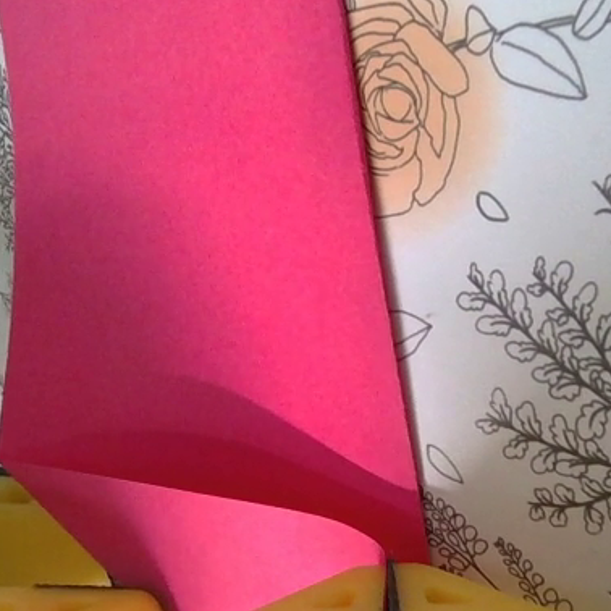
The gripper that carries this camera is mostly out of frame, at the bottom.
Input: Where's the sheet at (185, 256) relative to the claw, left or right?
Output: left
